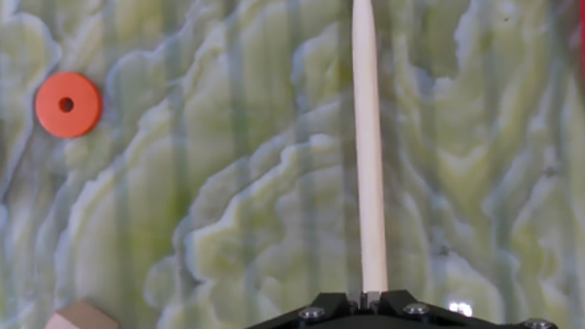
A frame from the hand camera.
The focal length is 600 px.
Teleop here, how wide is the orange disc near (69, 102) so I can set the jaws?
0.042 m
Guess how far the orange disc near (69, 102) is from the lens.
0.390 m
